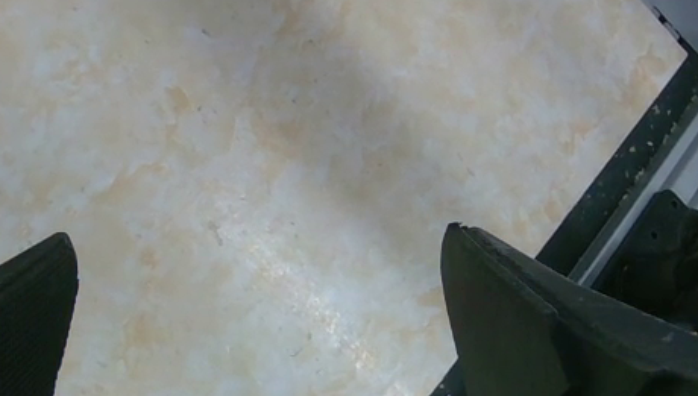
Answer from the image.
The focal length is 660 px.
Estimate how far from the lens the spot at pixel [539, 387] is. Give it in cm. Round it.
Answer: 10 centimetres from the camera.
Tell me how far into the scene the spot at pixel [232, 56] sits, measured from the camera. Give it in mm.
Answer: 474 millimetres.
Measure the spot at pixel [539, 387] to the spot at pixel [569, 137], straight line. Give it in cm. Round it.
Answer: About 52 centimetres apart.
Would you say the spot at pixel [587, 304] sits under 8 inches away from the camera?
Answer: yes
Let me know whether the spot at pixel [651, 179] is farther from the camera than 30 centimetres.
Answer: yes
